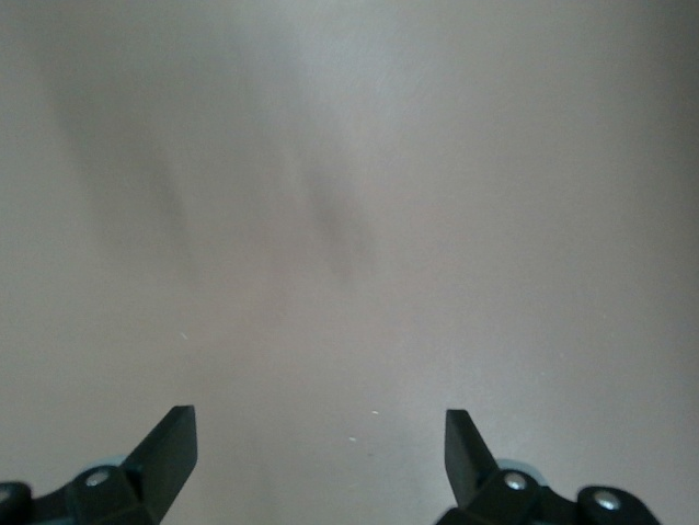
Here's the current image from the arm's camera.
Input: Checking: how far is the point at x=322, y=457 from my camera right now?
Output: Looks like 10.8 in.
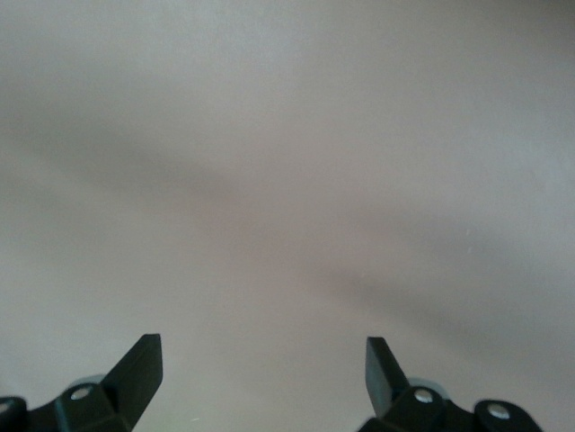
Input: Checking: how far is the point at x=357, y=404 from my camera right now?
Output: Looks like 19.1 in.
